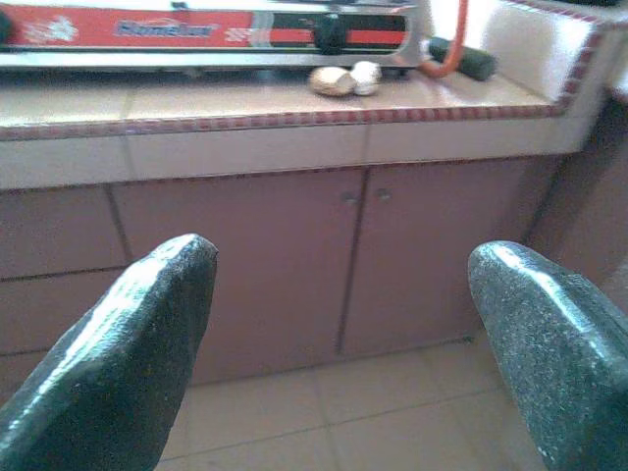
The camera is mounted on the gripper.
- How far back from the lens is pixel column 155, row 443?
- 0.070 meters
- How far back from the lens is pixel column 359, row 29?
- 0.560 meters
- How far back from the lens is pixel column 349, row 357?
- 0.926 meters
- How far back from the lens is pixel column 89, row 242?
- 0.572 meters
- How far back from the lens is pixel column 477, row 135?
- 0.559 meters
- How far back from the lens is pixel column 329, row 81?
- 0.517 meters
